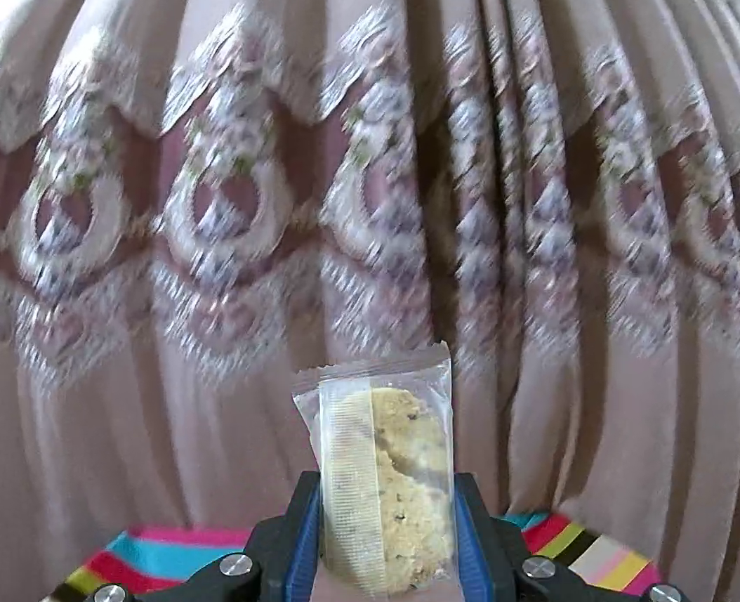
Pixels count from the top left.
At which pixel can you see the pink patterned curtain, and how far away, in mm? (393, 202), 639 mm
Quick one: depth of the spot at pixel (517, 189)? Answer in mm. About 679 mm.
